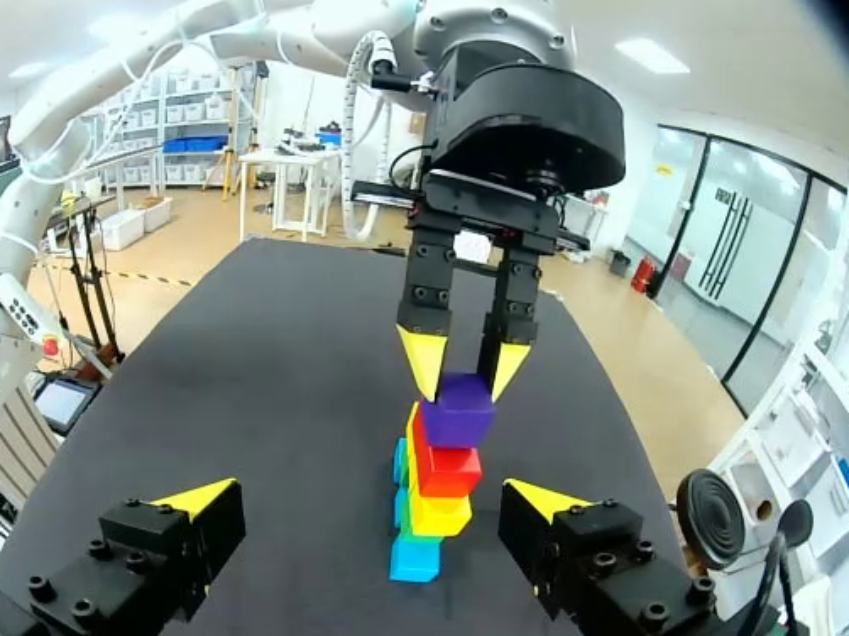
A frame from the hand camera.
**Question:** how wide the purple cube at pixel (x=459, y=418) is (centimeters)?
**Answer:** Roughly 3.8 cm.

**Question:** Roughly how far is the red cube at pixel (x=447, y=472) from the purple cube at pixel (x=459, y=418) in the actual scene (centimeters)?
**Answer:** Roughly 3.2 cm.

